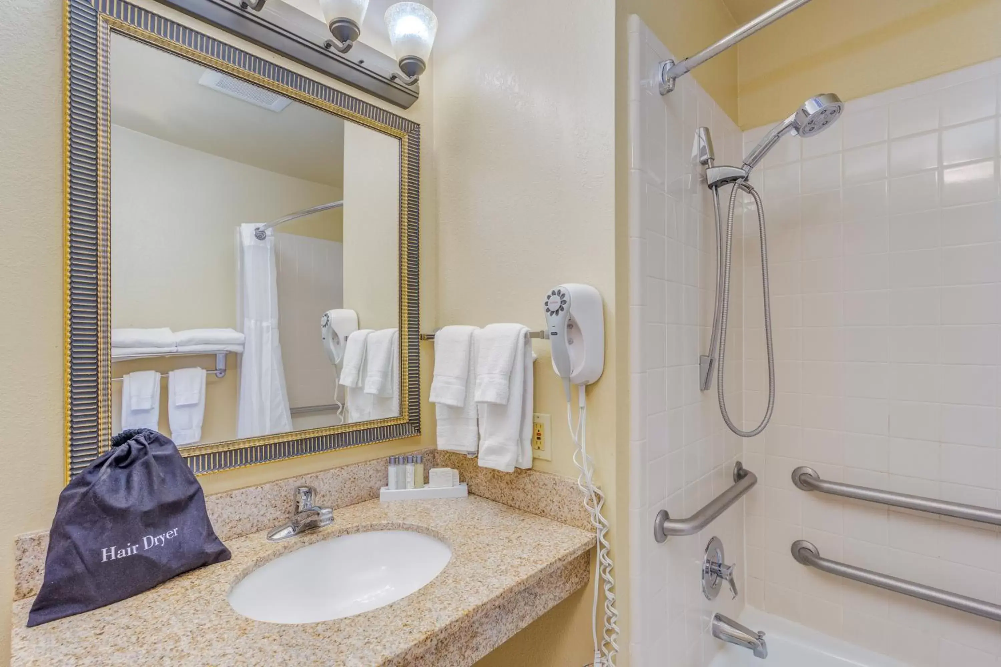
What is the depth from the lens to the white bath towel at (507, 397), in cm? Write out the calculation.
Edges: (503, 323), (503, 471)
Real size parallel to the image plane: about 39.3 cm
Apparent size = 471 - 323 = 148 px
Focal length: about 460 px
Depth = focal length * real size / apparent size = 460 * 39.3 / 148 = 122.1 cm
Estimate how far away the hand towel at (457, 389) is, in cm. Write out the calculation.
Edges: (455, 325), (455, 452)
Real size parallel to the image plane: about 36.0 cm
Apparent size = 452 - 325 = 127 px
Depth = focal length * real size / apparent size = 460 * 36.0 / 127 = 130.4 cm
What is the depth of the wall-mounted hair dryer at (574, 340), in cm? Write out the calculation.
Edges: (572, 283), (579, 385)
Real size parallel to the image plane: about 23.9 cm
Apparent size = sqrt((579 - 572)^2 + (385 - 283)^2) = 102 px
Depth = focal length * real size / apparent size = 460 * 23.9 / 102 = 107.8 cm
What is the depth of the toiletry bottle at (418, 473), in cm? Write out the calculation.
Edges: (420, 453), (418, 488)
Real size parallel to the image plane: about 10.3 cm
Apparent size = sqrt((420 - 418)^2 + (488 - 453)^2) = 35 px
Depth = focal length * real size / apparent size = 460 * 10.3 / 35 = 135.4 cm
